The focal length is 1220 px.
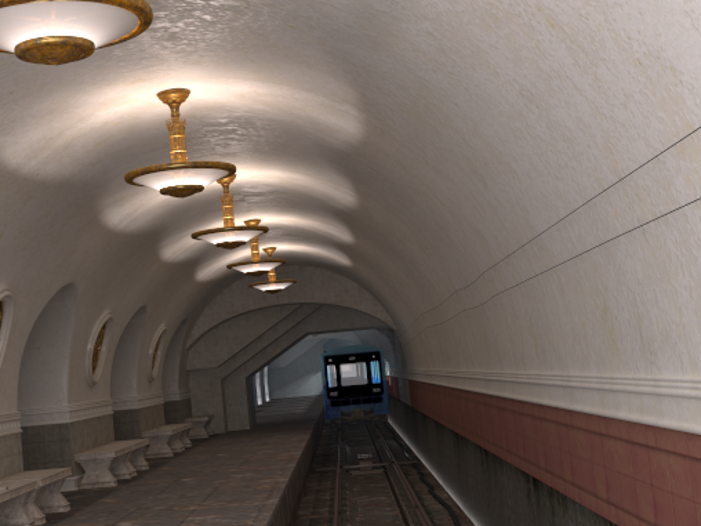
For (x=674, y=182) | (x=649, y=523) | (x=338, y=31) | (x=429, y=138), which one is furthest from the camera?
(x=429, y=138)

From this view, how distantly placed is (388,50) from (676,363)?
3063 millimetres

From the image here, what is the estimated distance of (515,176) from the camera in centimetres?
815

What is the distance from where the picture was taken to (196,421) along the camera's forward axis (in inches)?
1165

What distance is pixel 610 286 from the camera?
7.00 metres

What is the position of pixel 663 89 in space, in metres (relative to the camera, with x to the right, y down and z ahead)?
(1.20, -0.67, 4.88)

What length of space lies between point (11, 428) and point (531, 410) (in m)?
6.61

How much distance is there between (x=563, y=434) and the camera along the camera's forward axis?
9326mm

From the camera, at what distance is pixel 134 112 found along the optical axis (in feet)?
37.3

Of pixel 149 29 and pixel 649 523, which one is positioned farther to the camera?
pixel 149 29

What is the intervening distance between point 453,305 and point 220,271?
1167 centimetres

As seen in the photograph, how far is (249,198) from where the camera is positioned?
1797cm

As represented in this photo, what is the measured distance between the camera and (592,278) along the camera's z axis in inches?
291

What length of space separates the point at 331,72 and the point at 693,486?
4.65 metres

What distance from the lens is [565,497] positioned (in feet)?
33.2

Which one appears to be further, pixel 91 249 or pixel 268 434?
pixel 268 434

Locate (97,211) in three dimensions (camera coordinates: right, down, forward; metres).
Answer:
(-3.04, -0.62, 14.54)

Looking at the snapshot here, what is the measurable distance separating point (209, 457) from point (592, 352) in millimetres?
14962

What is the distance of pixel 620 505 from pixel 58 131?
237 inches

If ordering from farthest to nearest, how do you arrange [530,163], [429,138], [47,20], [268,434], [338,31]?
[268,434]
[429,138]
[338,31]
[530,163]
[47,20]

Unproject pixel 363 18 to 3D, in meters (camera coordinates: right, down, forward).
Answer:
(0.07, -1.51, 7.65)

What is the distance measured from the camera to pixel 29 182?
38.3ft

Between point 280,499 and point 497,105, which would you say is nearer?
point 497,105
